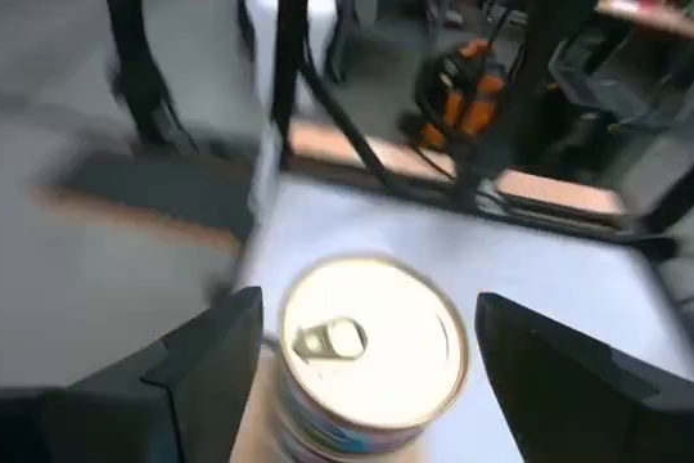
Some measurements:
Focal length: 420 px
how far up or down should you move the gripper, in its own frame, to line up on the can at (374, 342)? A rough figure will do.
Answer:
down by 2 in
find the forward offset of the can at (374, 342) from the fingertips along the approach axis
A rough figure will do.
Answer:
2 in
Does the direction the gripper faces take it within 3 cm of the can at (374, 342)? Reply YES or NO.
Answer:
NO
